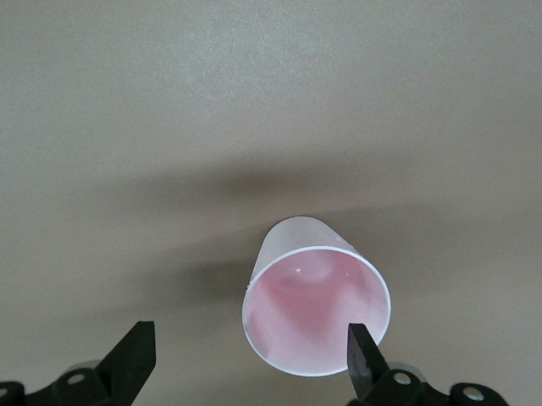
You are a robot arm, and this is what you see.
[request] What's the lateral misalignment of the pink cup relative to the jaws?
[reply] Right: 3.9 centimeters
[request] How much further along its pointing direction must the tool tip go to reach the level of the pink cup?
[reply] 7.2 centimeters
